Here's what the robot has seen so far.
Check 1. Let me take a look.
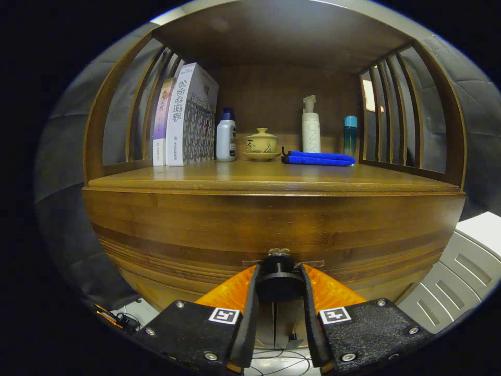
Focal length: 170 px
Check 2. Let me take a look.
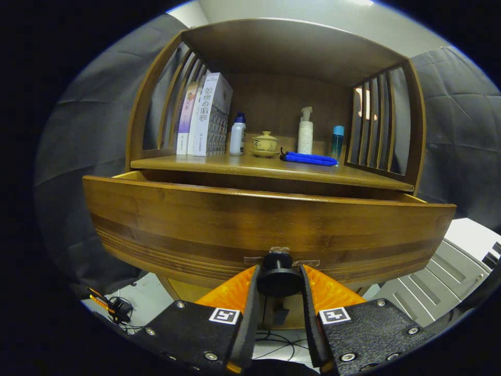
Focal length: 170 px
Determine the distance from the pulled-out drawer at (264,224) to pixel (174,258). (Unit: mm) 109 millimetres
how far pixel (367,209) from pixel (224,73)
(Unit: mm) 664 millimetres
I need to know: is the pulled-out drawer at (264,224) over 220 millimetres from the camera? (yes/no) no
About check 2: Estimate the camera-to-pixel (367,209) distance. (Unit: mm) 123 millimetres
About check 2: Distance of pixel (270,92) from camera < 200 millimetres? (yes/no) no
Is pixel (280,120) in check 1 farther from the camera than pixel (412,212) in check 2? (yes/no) yes
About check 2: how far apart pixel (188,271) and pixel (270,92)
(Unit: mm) 608 millimetres
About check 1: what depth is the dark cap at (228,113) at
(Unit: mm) 335 millimetres
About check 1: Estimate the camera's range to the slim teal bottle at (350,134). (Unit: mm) 342 millimetres
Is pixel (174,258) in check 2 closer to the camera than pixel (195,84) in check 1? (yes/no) yes
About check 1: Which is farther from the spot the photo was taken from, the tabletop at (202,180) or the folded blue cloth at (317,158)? the folded blue cloth
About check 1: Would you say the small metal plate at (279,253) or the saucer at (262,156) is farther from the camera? the saucer
